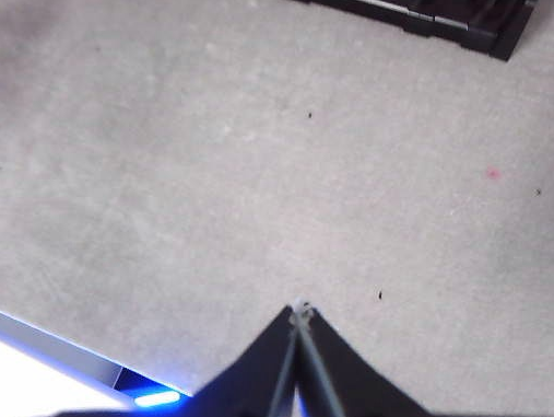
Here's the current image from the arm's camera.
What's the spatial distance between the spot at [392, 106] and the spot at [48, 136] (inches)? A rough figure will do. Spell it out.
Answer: twelve inches
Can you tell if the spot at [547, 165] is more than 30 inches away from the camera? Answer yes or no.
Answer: no
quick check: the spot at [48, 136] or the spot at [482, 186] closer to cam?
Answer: the spot at [482, 186]
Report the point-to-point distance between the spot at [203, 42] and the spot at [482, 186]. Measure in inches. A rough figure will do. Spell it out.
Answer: eleven inches
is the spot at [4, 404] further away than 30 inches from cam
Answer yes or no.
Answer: no
